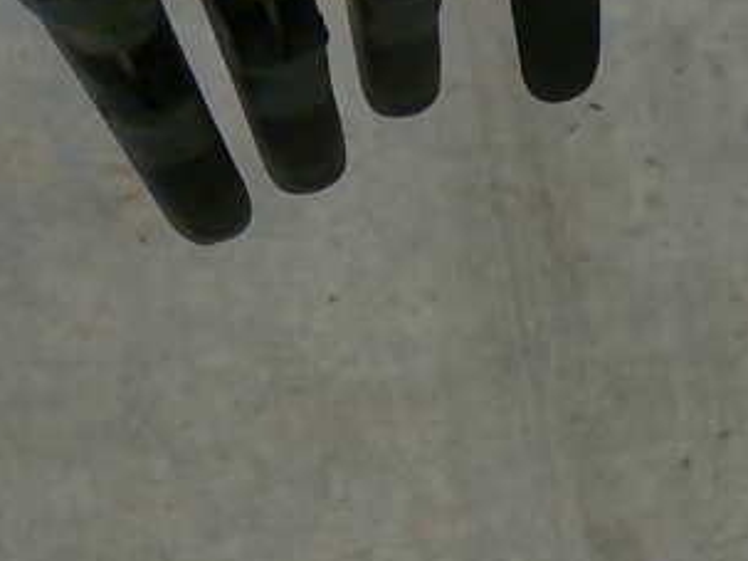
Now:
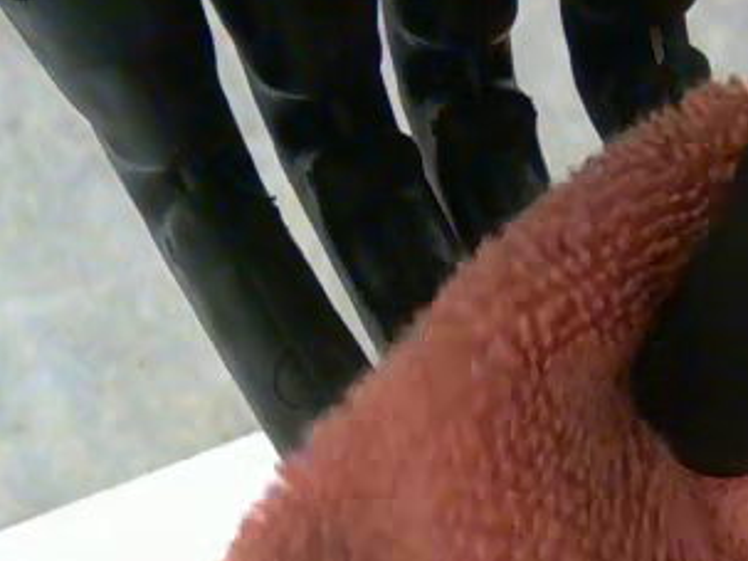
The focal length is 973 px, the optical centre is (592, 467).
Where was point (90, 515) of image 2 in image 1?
out of view
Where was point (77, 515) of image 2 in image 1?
out of view
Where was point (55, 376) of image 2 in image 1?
out of view
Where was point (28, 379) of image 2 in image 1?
out of view
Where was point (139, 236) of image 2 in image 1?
out of view
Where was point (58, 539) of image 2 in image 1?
out of view
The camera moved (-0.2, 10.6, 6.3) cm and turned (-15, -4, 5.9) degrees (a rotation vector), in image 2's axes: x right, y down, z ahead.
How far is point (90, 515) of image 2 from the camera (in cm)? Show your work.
In image 1: out of view, so can't triangulate
Depth by eye ≈ 57.2 cm
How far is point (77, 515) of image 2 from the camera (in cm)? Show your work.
In image 1: out of view, so can't triangulate
Depth by eye ≈ 58.2 cm
